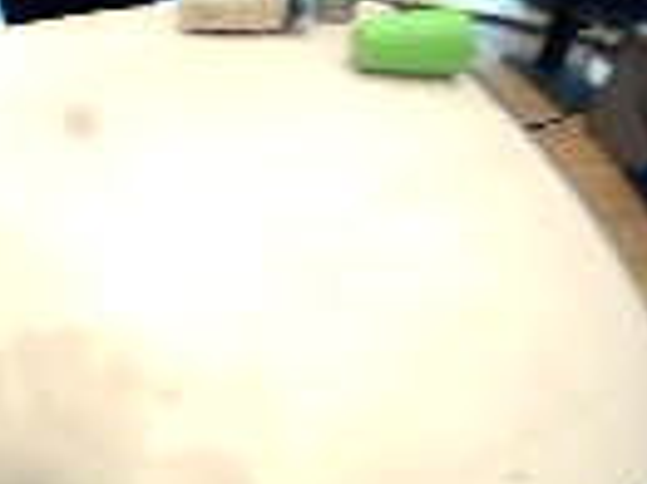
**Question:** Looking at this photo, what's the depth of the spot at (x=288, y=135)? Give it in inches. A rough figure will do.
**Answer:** It's roughly 13 inches from the lens.

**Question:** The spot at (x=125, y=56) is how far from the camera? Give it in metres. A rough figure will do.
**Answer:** I'd estimate 0.38 metres.

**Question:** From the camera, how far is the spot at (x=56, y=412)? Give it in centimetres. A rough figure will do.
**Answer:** Maybe 15 centimetres.

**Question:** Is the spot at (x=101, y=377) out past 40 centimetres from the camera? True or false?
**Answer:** false

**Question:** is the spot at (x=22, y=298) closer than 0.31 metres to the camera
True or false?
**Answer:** true

